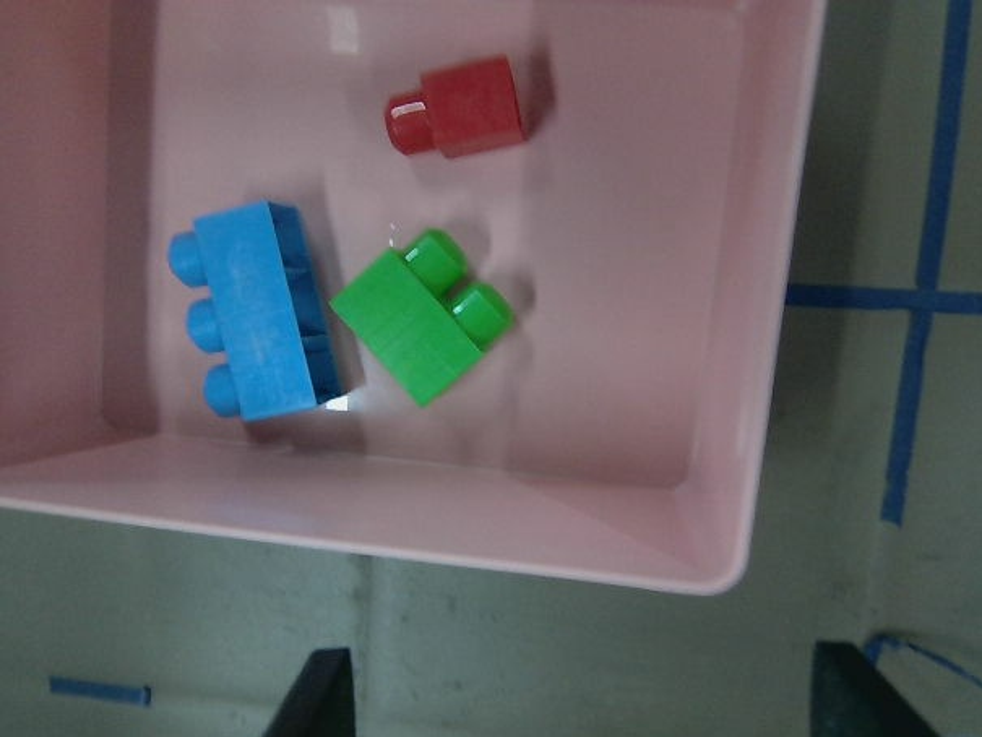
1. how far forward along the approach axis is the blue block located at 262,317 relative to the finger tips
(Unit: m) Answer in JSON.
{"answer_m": 0.188}
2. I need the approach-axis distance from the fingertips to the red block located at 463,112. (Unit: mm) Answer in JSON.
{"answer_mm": 176}
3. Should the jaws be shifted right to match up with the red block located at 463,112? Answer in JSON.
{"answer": false}
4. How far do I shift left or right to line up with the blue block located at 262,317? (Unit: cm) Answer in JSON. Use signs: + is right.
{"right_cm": -13.0}
